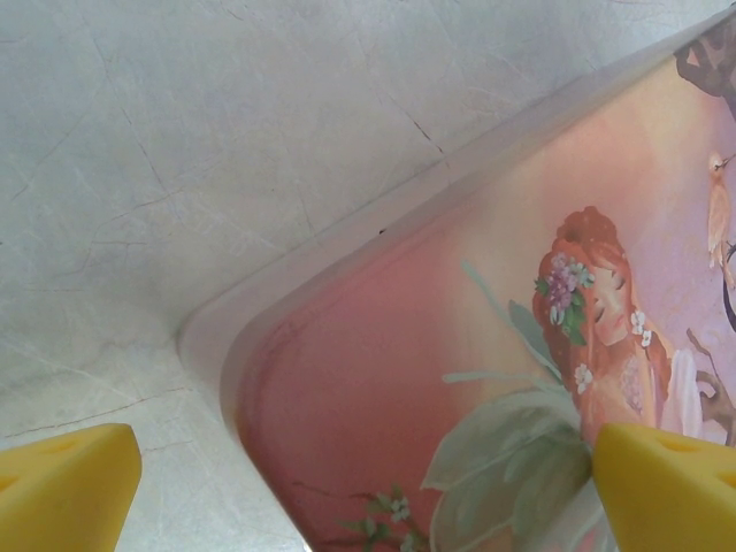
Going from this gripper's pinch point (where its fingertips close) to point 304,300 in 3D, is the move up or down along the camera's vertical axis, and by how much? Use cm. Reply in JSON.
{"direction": "up", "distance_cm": 3.2}

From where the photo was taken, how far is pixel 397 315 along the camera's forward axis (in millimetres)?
72

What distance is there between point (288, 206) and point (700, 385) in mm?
129

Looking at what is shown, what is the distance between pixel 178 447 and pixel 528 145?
125mm

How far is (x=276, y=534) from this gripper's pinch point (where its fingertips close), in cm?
7.9

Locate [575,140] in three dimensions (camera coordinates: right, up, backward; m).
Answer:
(0.044, 0.028, -0.092)

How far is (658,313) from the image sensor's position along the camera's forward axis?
104 mm

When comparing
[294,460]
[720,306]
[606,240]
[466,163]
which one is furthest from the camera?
[466,163]

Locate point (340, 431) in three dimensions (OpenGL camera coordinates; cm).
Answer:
(-0.3, -2.3, -6.7)

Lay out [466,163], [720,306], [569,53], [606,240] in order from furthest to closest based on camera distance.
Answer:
[569,53] → [466,163] → [720,306] → [606,240]

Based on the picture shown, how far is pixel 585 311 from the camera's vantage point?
0.302ft

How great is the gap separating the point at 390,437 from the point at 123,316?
92mm

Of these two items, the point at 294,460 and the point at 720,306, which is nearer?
the point at 294,460

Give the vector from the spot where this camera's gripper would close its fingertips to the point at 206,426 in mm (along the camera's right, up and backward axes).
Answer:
(-48, -10, -45)

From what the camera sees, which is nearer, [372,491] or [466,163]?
[372,491]

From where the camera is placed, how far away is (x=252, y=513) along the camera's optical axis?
5.67 inches

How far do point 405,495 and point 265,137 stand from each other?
0.387ft

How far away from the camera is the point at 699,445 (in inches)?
3.07

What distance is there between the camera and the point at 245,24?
14.6 centimetres

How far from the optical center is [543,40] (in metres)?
0.22

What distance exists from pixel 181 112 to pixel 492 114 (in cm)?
13.1

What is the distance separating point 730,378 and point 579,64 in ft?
0.57

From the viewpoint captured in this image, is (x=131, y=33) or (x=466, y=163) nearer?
(x=131, y=33)

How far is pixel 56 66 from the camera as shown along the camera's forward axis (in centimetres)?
12.1

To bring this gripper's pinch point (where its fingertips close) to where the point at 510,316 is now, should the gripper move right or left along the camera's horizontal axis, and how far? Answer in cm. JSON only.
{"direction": "right", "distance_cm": 2.6}

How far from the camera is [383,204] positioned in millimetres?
166

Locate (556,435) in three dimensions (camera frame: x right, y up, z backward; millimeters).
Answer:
(38, -31, -88)
